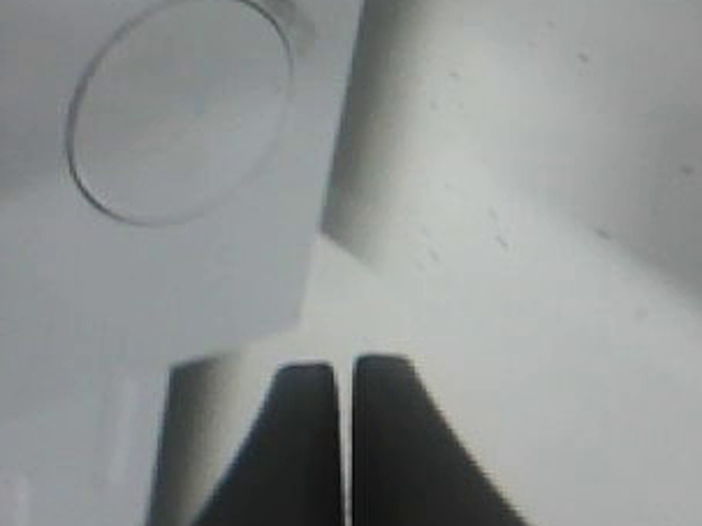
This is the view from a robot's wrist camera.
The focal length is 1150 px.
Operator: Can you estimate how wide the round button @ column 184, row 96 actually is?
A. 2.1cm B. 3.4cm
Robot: B.
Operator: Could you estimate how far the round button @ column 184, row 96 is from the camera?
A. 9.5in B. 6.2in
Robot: B.
